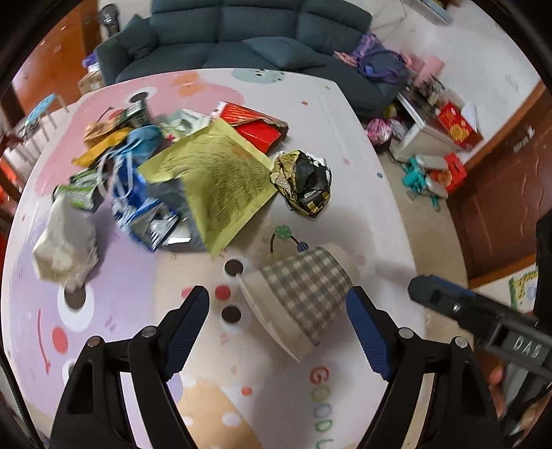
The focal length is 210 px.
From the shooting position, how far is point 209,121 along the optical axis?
233 millimetres

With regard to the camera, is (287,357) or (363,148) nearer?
(287,357)

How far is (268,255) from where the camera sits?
0.208 metres

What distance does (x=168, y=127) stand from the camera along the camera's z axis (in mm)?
216

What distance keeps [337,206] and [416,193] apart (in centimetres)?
135.7

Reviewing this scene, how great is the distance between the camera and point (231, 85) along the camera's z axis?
0.322m

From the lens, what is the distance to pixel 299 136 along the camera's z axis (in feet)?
0.939

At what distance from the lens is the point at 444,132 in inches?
39.97

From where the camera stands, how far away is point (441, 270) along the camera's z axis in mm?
1060

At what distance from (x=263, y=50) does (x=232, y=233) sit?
4.022 ft

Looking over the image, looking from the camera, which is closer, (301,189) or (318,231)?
(301,189)

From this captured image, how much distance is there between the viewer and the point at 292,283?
15.8 centimetres

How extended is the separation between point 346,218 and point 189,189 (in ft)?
0.601

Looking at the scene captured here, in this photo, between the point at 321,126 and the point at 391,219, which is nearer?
the point at 391,219

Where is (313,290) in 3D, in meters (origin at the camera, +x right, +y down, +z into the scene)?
(0.029, 0.043, 0.156)

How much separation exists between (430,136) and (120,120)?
160.7 centimetres

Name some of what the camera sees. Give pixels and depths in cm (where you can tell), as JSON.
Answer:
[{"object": "wooden door", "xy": [500, 193]}, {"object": "crumpled black-and-gold wrapper", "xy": [304, 182], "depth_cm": 18.9}, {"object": "cartoon-print floor mat", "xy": [345, 137], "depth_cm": 30.8}, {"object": "checked fabric basket", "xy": [296, 294], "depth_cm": 15.5}, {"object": "crumpled white bag", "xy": [65, 245]}, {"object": "dark blue sofa", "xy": [241, 35]}]

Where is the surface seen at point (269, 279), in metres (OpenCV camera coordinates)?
(-0.004, 0.035, 0.158)
